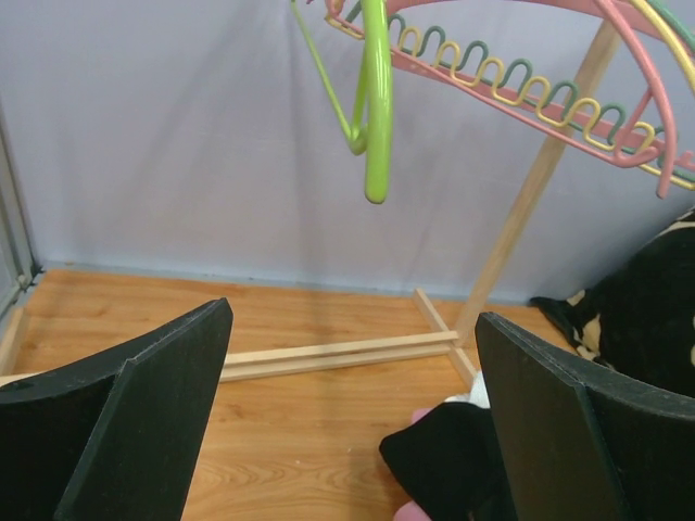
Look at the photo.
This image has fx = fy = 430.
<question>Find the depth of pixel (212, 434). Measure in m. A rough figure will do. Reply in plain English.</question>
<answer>About 0.48 meters from the camera.</answer>
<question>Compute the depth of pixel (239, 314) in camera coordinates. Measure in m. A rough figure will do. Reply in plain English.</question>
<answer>Approximately 0.65 meters.</answer>
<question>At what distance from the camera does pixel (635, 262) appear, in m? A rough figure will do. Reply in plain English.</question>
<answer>It's roughly 0.71 meters from the lens.</answer>
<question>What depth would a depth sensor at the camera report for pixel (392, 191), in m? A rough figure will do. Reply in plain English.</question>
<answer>The camera is 0.68 meters from pixel (392, 191).</answer>
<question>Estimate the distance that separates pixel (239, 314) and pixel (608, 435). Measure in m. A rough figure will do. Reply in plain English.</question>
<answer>About 0.62 meters apart.</answer>
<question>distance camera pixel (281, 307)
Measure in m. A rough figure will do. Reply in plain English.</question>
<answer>Somewhere near 0.68 meters.</answer>
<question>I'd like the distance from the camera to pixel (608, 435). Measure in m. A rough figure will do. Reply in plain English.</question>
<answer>Estimated at 0.07 meters.</answer>
